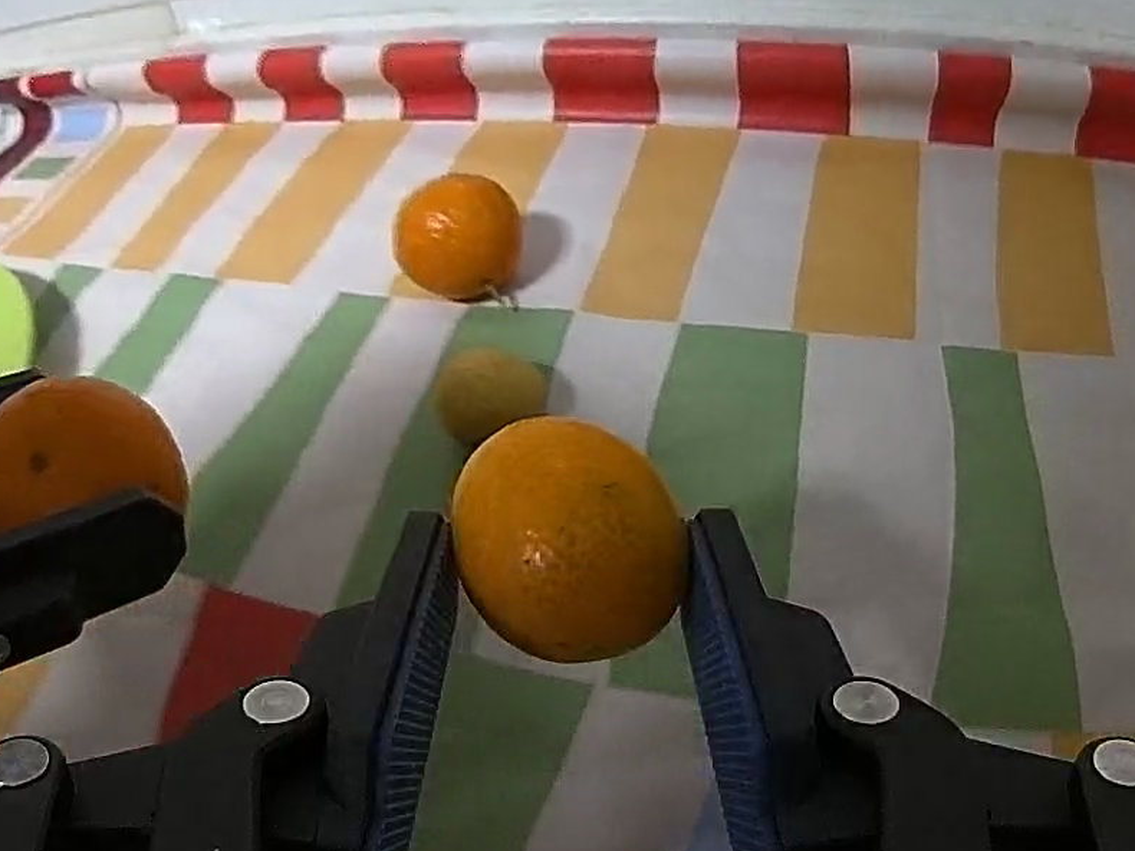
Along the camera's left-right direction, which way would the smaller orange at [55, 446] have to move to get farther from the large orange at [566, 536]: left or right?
left
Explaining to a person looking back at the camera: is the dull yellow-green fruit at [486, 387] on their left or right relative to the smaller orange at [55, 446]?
left
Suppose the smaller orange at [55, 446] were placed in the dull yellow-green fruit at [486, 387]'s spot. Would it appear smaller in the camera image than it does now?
yes
